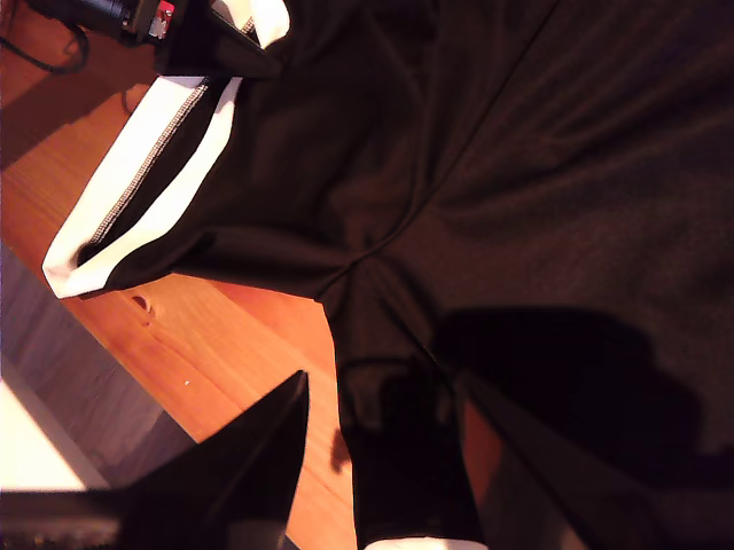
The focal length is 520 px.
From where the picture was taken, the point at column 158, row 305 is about 38.2 cm away.
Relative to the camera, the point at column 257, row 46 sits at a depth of 33.7 cm.
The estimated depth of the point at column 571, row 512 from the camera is 7.2 cm.
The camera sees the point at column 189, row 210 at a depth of 36.4 cm.
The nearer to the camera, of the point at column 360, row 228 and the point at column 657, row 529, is the point at column 657, row 529.
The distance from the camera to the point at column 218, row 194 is 36.1 cm.
